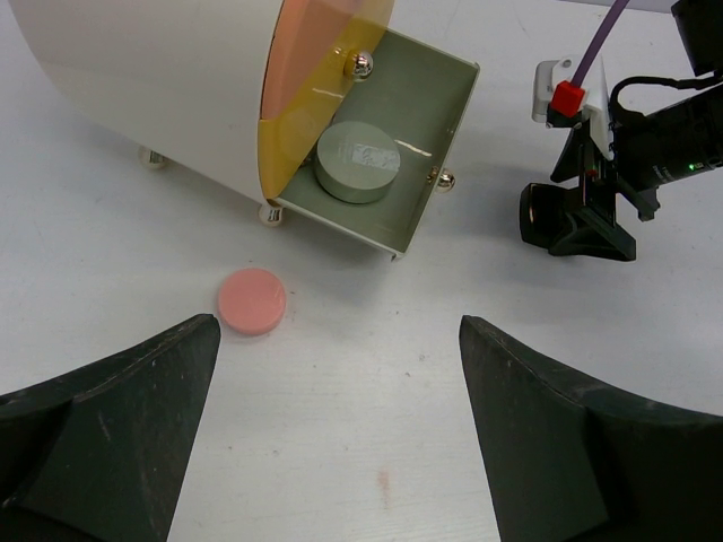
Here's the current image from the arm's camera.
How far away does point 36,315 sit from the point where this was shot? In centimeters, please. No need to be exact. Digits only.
35
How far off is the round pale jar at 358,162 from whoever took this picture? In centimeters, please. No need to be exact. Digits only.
39
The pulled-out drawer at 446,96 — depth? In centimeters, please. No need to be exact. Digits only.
41
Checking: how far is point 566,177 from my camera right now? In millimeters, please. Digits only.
459
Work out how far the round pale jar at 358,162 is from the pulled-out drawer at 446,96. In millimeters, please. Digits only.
111
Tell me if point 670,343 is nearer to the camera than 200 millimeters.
no
